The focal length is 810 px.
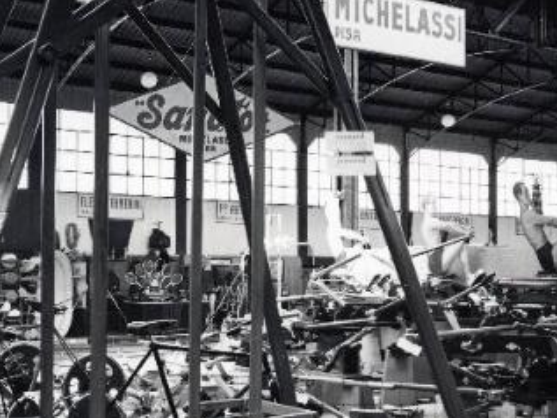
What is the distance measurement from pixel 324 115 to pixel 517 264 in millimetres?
7502

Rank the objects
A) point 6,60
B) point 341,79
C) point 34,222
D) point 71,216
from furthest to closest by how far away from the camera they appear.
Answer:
point 71,216 → point 34,222 → point 341,79 → point 6,60

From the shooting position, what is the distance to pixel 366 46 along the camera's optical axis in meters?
6.31

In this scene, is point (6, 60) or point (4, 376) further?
point (4, 376)

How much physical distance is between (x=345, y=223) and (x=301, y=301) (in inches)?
199

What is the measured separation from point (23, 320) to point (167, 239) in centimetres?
1009

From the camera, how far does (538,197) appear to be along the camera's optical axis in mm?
8544

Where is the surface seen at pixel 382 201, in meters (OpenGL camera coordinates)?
(0.35, 0.03, -2.75)

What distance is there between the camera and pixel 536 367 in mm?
5374

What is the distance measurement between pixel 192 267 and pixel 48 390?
0.65 meters

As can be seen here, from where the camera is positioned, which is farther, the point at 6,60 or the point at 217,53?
the point at 217,53

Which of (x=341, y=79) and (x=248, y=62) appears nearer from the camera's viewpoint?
(x=341, y=79)

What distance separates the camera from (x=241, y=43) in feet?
61.8

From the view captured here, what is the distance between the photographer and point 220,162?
969 inches

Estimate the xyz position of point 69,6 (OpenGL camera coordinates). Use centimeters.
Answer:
(-58, 56, -226)

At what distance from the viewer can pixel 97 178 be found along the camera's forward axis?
229 centimetres

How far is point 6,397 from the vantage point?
5829 mm

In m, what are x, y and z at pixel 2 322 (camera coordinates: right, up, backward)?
(-2.71, -1.11, -7.84)

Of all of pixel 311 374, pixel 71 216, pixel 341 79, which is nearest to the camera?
pixel 341 79

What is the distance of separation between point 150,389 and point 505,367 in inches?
111

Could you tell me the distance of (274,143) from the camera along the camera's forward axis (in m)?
24.2

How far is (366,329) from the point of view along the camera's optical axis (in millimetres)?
5587

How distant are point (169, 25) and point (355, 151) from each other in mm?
14909
